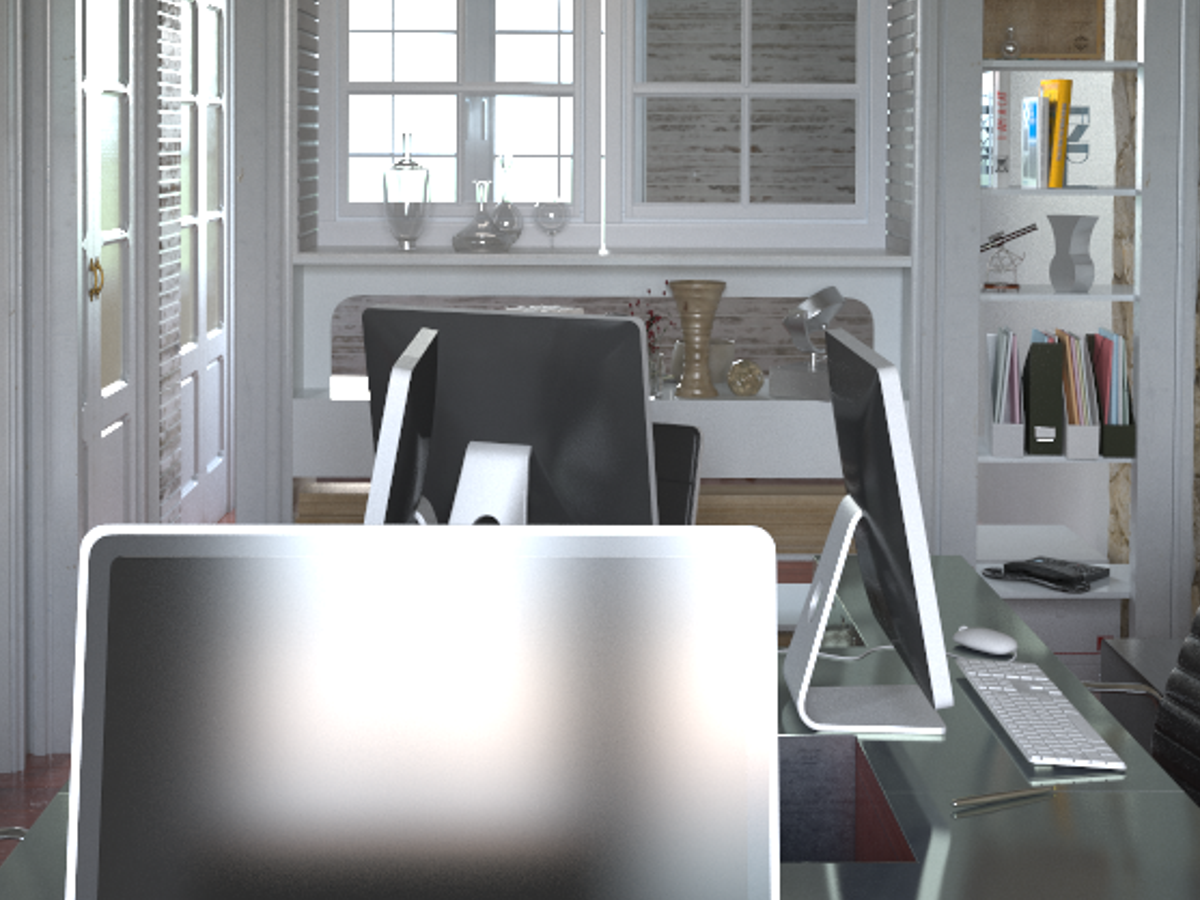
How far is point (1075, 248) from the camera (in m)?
4.699
